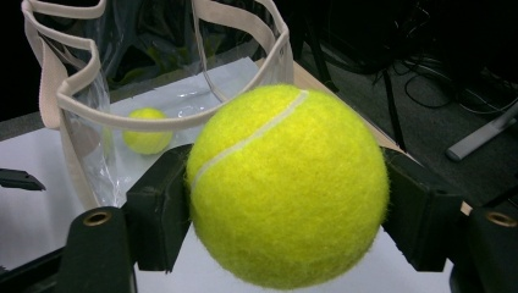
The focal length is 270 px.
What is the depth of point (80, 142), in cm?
20.2
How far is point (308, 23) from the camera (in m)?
1.410
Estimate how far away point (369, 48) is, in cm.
155.0
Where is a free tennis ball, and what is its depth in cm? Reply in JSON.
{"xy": [286, 178], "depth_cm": 6.6}
